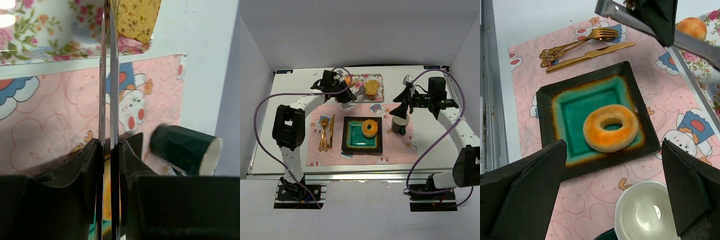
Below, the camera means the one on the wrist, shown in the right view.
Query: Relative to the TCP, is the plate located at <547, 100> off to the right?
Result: nope
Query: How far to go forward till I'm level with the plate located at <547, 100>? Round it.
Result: about 8 inches
